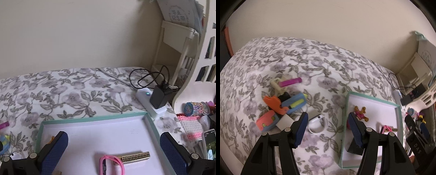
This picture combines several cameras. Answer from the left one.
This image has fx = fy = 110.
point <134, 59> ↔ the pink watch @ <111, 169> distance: 20.9 inches
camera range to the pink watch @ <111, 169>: 7.5 inches
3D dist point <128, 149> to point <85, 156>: 4.0 inches
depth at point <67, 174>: 6.7 inches
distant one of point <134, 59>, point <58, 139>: Point <134, 59>
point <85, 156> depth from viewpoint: 8.3 inches
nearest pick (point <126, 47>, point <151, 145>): Point <151, 145>
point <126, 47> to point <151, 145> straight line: 18.2 inches
